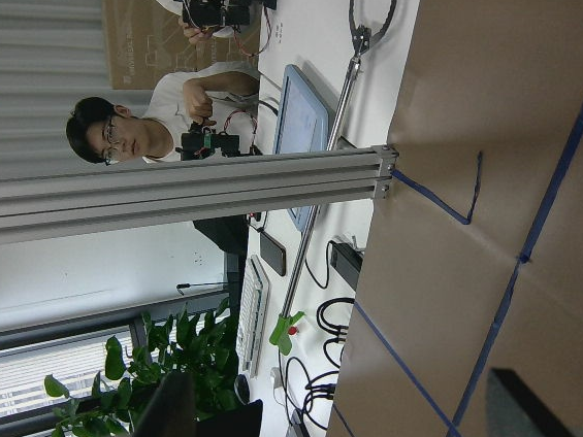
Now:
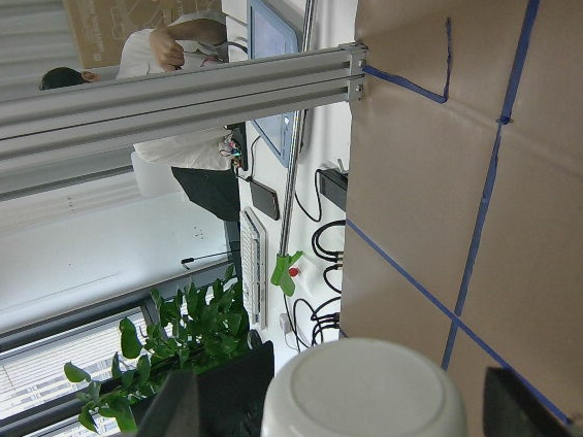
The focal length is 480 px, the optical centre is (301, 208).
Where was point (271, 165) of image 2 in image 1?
[285, 223]
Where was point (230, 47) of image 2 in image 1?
[260, 105]
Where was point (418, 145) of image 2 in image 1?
[436, 256]
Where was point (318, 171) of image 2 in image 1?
[331, 242]
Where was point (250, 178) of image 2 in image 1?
[261, 229]
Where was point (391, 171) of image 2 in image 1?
[406, 271]
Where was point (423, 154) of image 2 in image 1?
[440, 265]
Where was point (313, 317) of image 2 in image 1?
[307, 387]
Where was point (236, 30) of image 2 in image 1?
[269, 90]
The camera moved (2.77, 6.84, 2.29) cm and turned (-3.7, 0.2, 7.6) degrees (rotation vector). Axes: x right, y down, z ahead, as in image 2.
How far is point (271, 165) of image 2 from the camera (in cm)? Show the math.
In image 1: (285, 223)
Lens distortion: small
Without the rotation = (285, 223) rotated by (3.7, -0.2, -7.6) degrees = (283, 194)
Shift in y = 194 - 165 = 29 px
Pixels from centre = 194 - 208 = -14 px
Depth = (focal length × move down - pixels from centre × move ahead) / shift = (480 × 6.84 - (-14) × 2.29) / 29 = (3283.2 - (-32.06)) / 29 = 3315.26 / 29 = 114.3 cm
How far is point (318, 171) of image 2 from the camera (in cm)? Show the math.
In image 1: (331, 242)
Lens distortion: small
Without the rotation = (331, 242) rotated by (3.7, -0.2, -7.6) degrees = (331, 207)
Shift in y = 207 - 171 = 36 px
Pixels from centre = 207 - 208 = -1 px
Depth = (focal length × move down - pixels from centre × move ahead) / shift = (480 × 6.84 - (-1) × 2.29) / 36 = (3283.2 - (-2.29)) / 36 = 3285.49 / 36 = 91.3 cm
